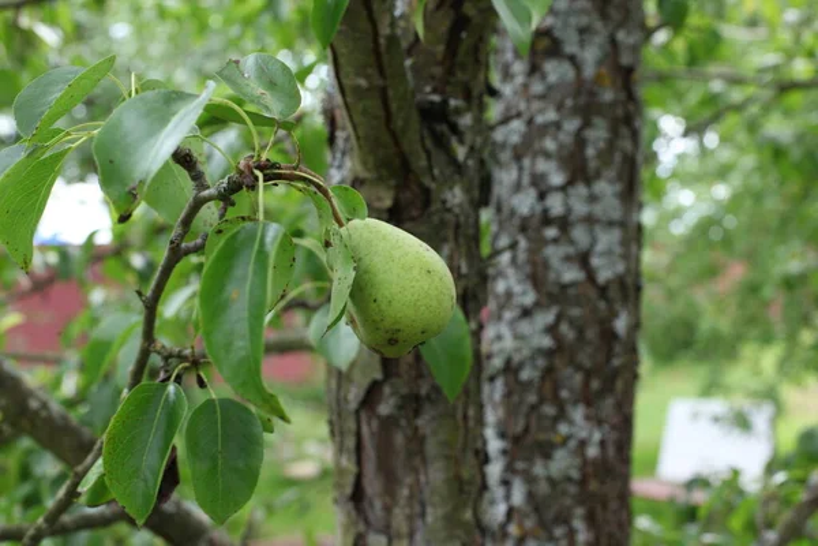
Query: Would the green pear at column 396, row 288 go between two walls 10 centimeters apart?
(A) No (B) Yes
Result: B
Query: How far back from the lens is the green pear at column 396, row 288?
(A) 33 centimeters (B) 57 centimeters
Result: B
Query: The pear stem at column 312, row 182 is how far from the green pear at column 396, row 288?
(A) 4 centimeters (B) 9 centimeters (C) 3 centimeters (D) 6 centimeters
Result: D
Query: If I'm looking through this camera, how far away is the pear stem at column 312, row 182?
(A) 57 centimeters (B) 29 centimeters
Result: A
